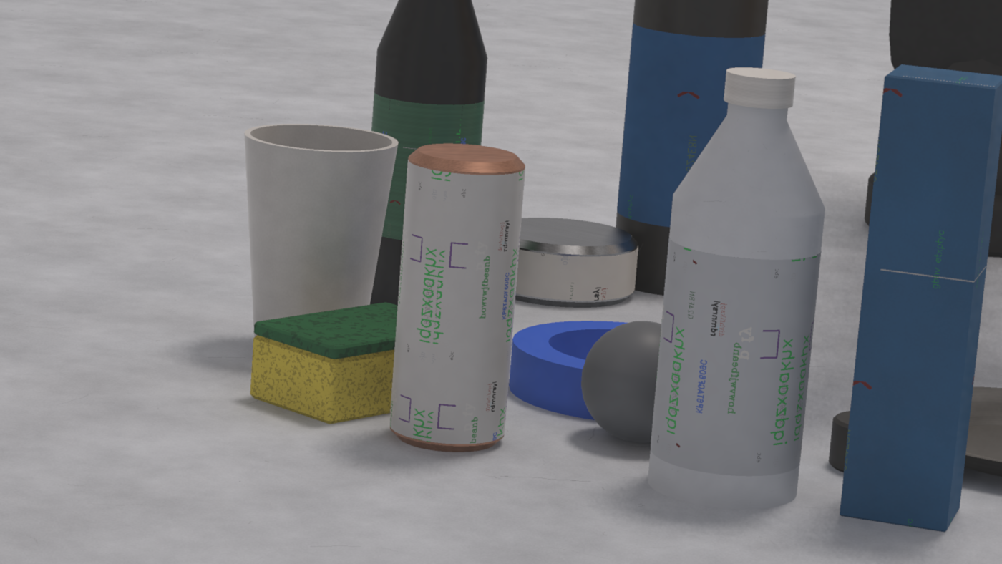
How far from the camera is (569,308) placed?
1694mm

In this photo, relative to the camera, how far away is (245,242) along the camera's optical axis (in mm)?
1800

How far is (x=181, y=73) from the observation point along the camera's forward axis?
2412mm

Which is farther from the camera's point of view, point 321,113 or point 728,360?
point 321,113

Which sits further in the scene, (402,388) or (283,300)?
(283,300)

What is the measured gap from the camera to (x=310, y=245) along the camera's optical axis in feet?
4.944

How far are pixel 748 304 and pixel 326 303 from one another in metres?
0.282

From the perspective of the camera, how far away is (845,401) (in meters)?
1.536

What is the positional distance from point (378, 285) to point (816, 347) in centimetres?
23.8

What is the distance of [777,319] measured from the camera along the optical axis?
1.317 metres

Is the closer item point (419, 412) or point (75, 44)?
point (419, 412)

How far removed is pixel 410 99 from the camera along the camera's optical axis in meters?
1.629

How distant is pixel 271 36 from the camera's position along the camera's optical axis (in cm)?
265.4

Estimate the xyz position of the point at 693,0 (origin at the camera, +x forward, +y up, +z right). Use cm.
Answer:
(170.9, 15.7, 10.8)

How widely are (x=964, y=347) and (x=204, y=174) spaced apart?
31.79 inches

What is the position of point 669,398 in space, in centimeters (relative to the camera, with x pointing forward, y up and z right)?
(133.7, -5.1, 7.4)

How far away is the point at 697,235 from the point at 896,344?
0.097m
